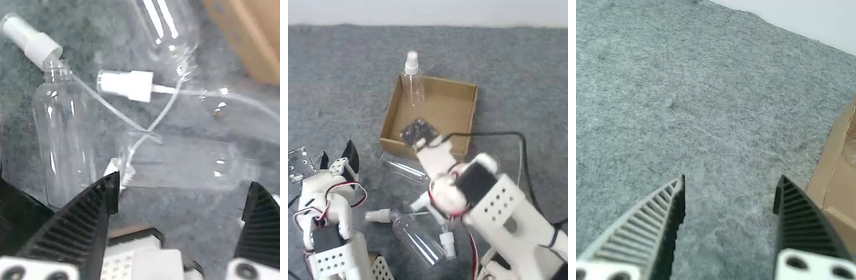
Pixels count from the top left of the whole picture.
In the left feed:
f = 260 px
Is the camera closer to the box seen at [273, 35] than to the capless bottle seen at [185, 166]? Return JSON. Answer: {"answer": true}
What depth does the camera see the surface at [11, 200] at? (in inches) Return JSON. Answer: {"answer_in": 9.6}
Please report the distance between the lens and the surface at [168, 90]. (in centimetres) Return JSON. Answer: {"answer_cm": 21.5}
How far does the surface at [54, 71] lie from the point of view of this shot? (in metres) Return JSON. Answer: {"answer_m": 0.216}
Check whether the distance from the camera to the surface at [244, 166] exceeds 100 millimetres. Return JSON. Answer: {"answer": true}
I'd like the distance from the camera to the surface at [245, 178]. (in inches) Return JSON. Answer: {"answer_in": 9.3}
